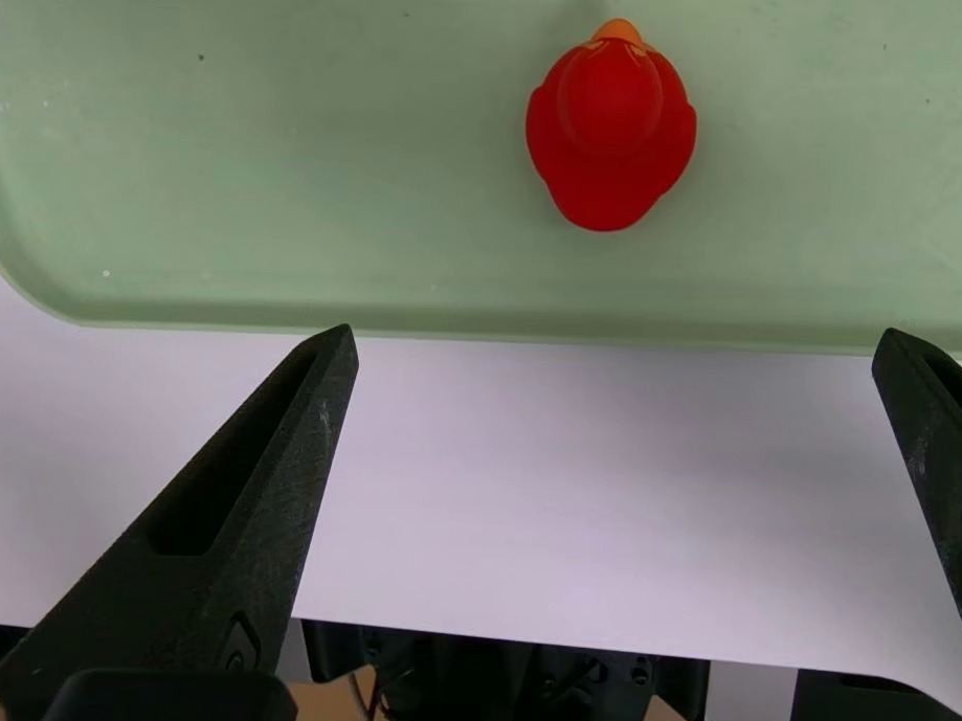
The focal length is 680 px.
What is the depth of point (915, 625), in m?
0.256
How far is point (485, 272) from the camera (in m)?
0.225
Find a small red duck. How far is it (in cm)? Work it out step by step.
Position in the image: (611, 118)
Opposite edges: (548, 190), (673, 66)
Size in the image = √((673 − 548)² + (190 − 66)²) = 176 px
Physical size ≈ 4.6 cm
Depth = focal length × physical size ÷ size in the image = 680 × 4.6 ÷ 176 = 17.8 cm
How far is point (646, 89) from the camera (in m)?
0.161
